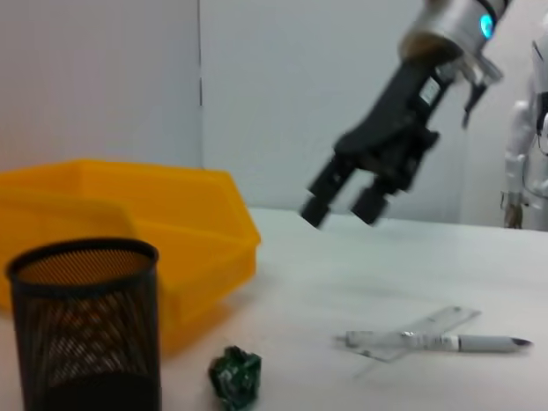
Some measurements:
Depth of point 511,73 minus depth of point 234,238?
188.3 centimetres

Depth of point 25,272 minus depth of point 53,315?
4.4 centimetres

Point 361,33 — depth?
76.5 centimetres

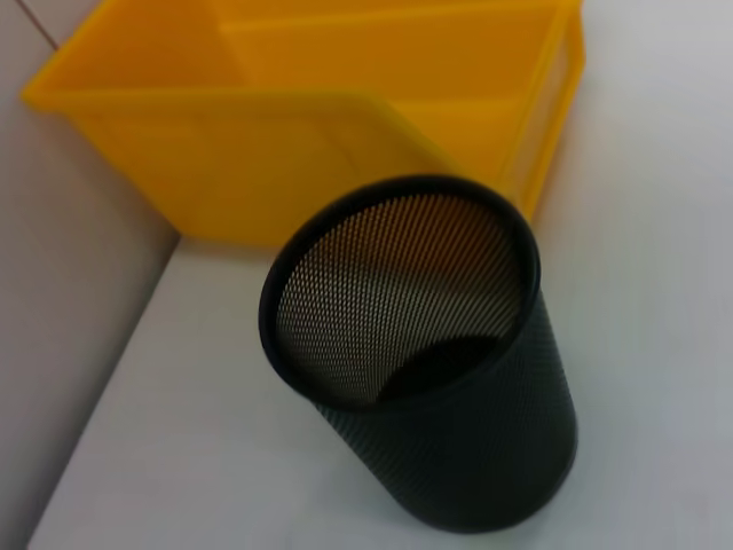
Depth of point 708,83 minus depth of point 353,217?
11.2 centimetres

Depth of point 139,493 minus depth of point 369,434?
12.3 centimetres

Point 189,421 — depth?
33.0 centimetres

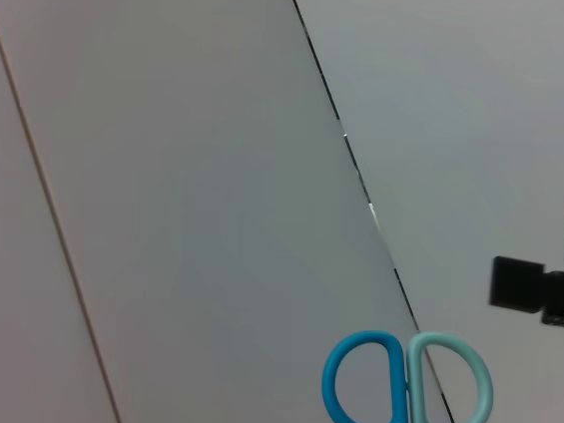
Point 457,13 — depth?
66.9 centimetres

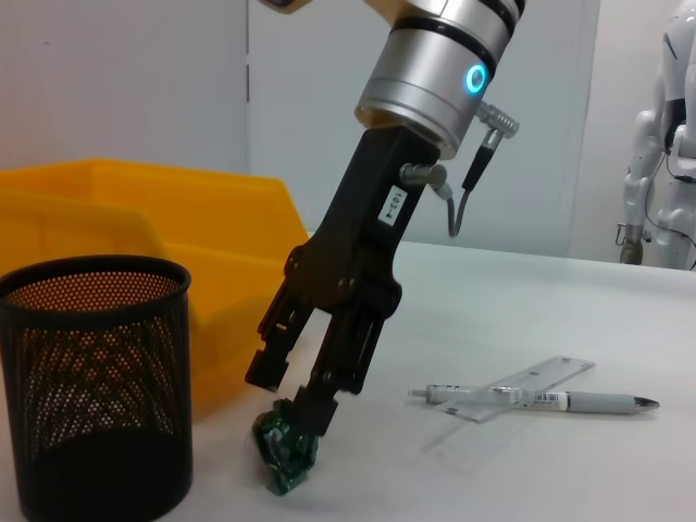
Point 496,282 — depth?
66.2 centimetres

